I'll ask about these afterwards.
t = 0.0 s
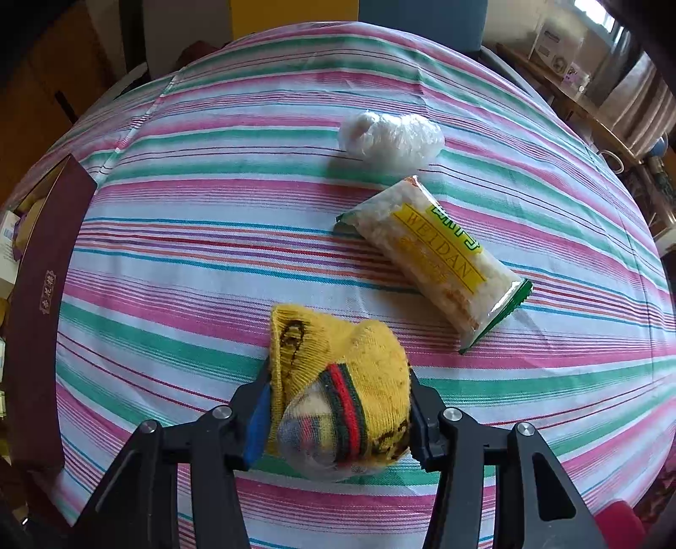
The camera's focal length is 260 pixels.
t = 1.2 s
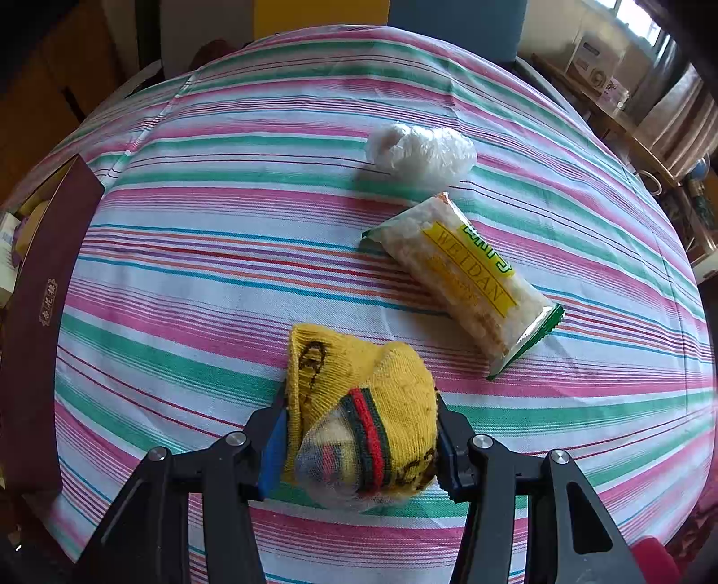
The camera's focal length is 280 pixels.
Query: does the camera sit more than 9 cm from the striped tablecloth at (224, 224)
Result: Yes.
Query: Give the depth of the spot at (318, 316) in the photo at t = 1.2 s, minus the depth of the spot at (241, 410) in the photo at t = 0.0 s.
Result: 5.7 cm.
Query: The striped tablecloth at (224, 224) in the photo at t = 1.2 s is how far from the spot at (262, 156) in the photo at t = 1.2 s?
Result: About 6.8 cm.
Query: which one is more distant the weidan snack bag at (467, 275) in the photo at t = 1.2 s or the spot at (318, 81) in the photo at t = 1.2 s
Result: The spot at (318, 81) in the photo at t = 1.2 s.
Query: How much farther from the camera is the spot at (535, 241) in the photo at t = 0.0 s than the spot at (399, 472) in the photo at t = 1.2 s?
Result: 8.2 cm.
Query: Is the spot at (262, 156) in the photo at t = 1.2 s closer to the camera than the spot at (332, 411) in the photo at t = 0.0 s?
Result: No.
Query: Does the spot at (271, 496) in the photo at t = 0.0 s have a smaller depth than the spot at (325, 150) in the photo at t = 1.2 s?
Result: Yes.
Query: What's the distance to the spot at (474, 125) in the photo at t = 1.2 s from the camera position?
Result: About 21.0 cm.
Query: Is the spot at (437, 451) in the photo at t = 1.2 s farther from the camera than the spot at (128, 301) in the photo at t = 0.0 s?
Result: No.
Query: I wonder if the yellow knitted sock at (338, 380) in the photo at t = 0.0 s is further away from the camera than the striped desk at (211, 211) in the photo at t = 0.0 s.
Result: No.
